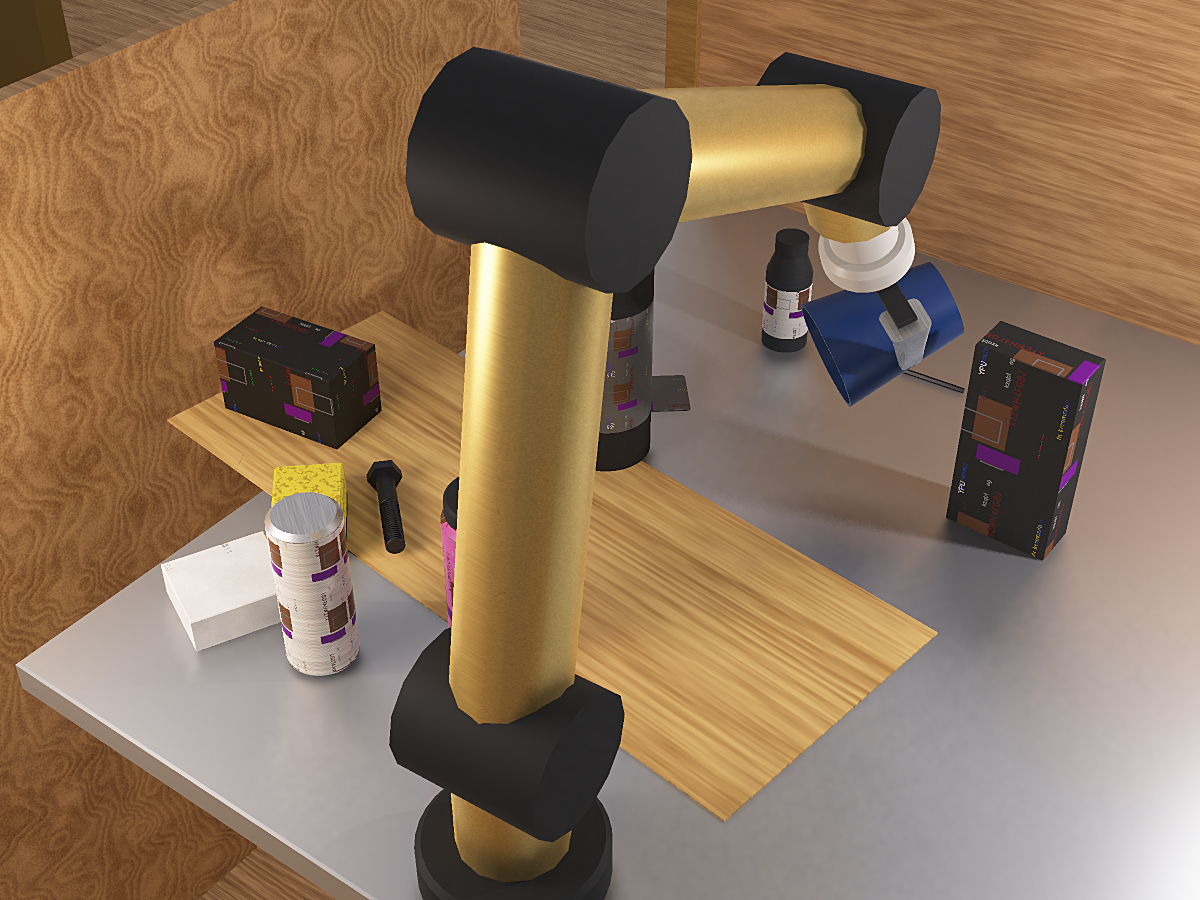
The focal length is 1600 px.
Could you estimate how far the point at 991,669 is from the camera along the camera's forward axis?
1159 mm

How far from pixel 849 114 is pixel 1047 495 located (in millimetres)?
374

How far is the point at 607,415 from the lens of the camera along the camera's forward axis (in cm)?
130.4

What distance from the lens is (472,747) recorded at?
0.896 metres

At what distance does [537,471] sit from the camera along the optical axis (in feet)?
2.659

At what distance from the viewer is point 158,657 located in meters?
1.169

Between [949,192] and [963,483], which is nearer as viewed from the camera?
[963,483]

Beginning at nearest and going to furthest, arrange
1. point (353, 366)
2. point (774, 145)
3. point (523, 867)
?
point (774, 145) → point (523, 867) → point (353, 366)

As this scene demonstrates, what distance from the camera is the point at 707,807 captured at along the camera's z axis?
3.466 ft

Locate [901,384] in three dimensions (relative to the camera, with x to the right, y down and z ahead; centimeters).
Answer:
(27.2, -5.9, 144.2)

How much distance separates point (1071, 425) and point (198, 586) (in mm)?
654

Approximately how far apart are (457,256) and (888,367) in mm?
766

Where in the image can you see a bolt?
(388, 502)

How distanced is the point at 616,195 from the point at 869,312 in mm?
554

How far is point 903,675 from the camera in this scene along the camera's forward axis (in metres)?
1.154

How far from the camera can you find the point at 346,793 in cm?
106.8

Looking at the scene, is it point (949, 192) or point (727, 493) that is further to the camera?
point (949, 192)

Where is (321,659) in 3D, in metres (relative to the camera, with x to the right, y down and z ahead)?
(-0.198, 0.149, 1.139)
